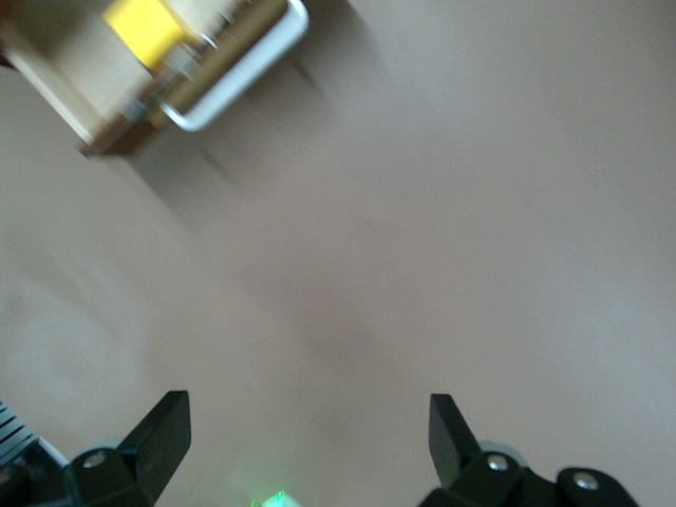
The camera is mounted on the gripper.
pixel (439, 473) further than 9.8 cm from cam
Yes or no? yes
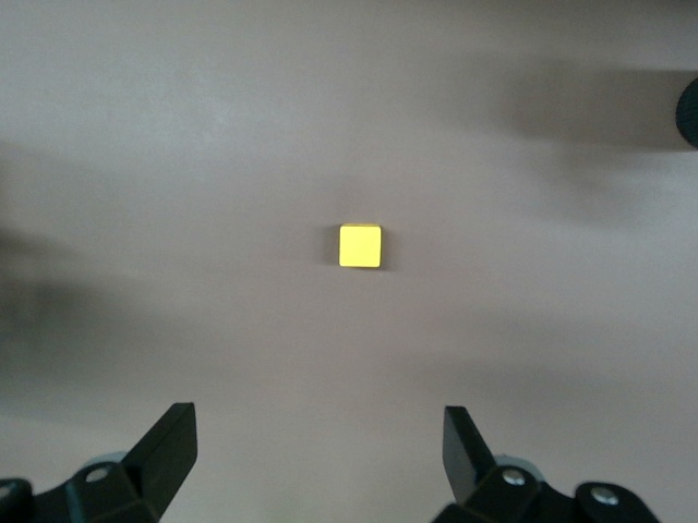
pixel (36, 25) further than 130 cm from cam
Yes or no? no
